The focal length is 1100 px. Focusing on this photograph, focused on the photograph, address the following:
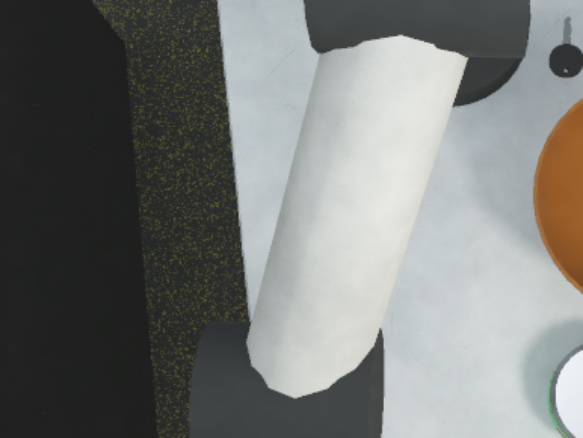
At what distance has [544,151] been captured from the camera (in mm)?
793

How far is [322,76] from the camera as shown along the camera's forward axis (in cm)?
58.8

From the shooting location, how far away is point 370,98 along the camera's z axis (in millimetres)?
569

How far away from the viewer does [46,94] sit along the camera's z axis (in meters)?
1.321

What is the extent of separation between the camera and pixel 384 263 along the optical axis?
0.622 m

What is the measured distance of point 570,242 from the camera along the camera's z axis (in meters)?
0.827

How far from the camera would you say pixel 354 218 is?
60.0 cm

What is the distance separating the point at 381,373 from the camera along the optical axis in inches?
28.41
